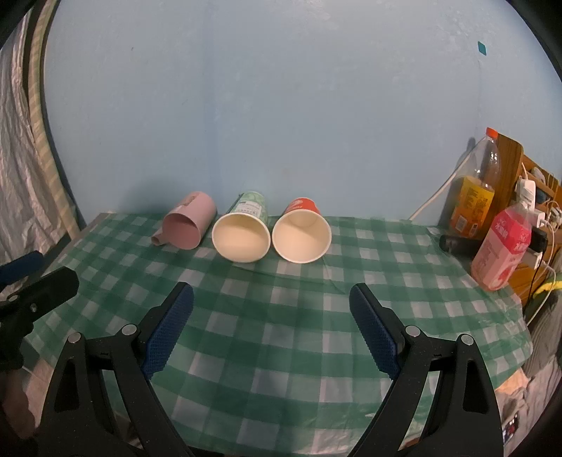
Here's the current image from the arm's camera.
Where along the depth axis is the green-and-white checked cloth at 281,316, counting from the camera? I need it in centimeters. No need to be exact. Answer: 26cm
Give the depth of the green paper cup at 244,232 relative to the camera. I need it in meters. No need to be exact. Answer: 0.35m
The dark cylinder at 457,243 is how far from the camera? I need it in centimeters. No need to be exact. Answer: 32cm
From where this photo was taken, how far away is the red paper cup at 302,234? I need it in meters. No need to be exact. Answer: 0.39m
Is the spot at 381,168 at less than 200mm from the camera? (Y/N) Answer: N
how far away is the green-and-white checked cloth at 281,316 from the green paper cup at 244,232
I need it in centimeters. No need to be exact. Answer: 15cm
